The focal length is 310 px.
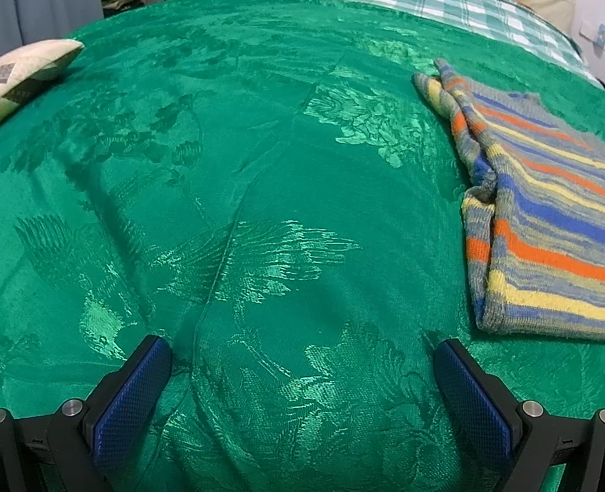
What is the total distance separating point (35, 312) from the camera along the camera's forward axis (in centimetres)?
10.0

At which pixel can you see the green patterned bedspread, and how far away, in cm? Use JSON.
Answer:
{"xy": [214, 159], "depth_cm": 15.6}

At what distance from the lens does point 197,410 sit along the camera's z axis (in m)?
0.086

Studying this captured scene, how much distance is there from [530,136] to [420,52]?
19.2cm

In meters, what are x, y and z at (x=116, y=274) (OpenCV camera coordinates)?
(-0.078, 0.011, 0.116)

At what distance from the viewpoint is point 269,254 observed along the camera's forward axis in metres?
0.119

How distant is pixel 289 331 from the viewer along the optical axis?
103 mm

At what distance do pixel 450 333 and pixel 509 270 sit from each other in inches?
1.50

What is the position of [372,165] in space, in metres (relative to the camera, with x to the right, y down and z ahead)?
(0.036, -0.041, 0.155)

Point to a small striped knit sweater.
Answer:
[574,219]

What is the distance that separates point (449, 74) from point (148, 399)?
11.78 inches

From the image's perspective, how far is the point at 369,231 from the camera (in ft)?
0.421

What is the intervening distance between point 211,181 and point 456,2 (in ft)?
4.456

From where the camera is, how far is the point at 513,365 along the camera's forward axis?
99mm

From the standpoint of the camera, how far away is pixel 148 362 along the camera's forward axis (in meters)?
0.082

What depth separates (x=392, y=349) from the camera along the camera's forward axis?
10.1 cm

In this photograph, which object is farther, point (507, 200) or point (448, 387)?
point (507, 200)

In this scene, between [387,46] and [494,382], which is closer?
[494,382]
